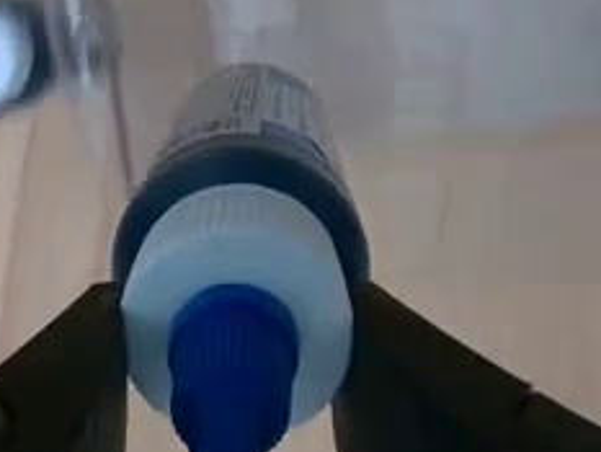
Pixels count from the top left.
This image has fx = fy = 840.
[request] What's the spatial distance between the spot at <205, 360> and the spot at <447, 34>, in mm? Roughly is fine. Say it as you would aloud.
[reply] two hundred twenty-three millimetres
[request] what is distance of the spot at <254, 344> to the camera
[mm] Roughly is fine. Say it as you would aloud.
[reply] ninety-two millimetres
[request] Compute the depth of the spot at <205, 360> in camera coordinates. [mm] Roughly is fine. Say it as you would aloud.
[reply] ninety millimetres
[request] How far is the spot at <481, 269> from me, looking through this camera, in mm? Roughly is fine. Say it as you would aloud.
[reply] three hundred eleven millimetres
[request] What is the depth value of the spot at <465, 406>, in mm? Roughly is fine. Say it as you would aloud.
[reply] seventy-five millimetres
[request] Given 230 millimetres, is the spot at <357, 445> nearer the camera than that?
[reply] yes
[request] Give the depth of the spot at <540, 321> relative to the camera. [mm] Roughly is fine. Say it as you would aloud.
[reply] three hundred fifteen millimetres
[request] How far is the spot at <447, 34> from me, looking through this camera, in mm? Roughly is fine. Say it as you would aloud.
[reply] two hundred ninety millimetres
